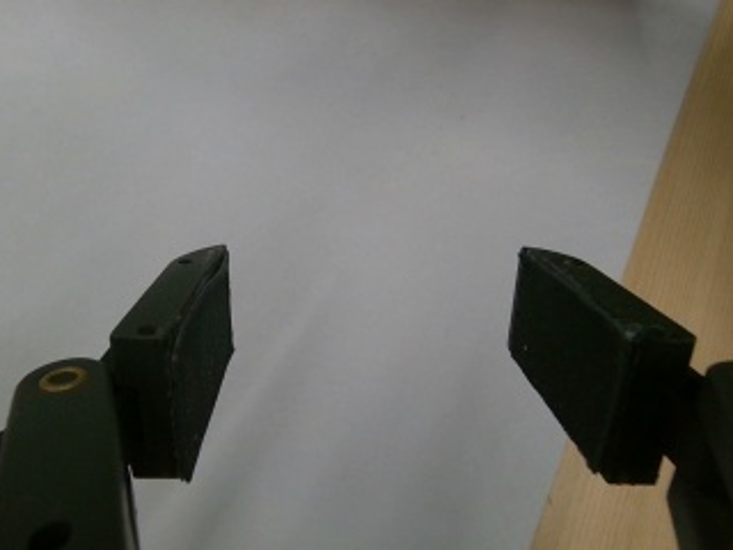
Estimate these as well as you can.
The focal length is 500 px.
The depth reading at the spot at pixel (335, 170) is 21 cm.
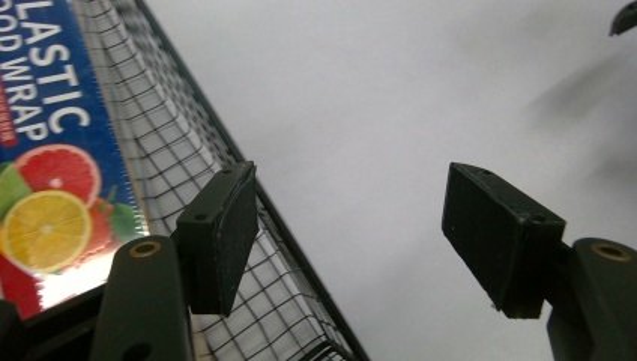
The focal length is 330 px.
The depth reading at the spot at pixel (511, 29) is 28 cm.
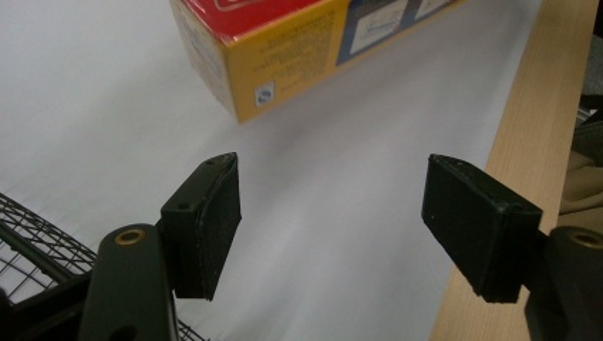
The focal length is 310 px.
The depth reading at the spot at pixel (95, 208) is 19 cm.
